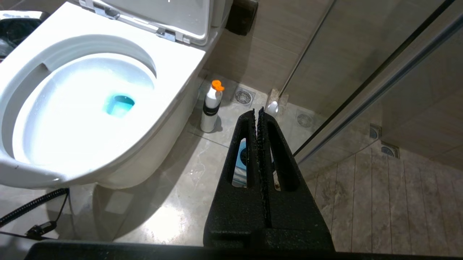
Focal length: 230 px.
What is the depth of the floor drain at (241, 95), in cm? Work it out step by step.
Physical size ≈ 9.4 cm
Endpoints: (234, 93), (252, 100)
Size in the image = √((252 - 234)² + (100 - 93)²) = 19 px
Distance from the camera = focal length · physical size / size in the image = 230 · 9.4 / 19 = 113.8 cm
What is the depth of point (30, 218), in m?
0.73
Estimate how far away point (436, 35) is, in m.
0.22
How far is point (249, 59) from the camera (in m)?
1.03
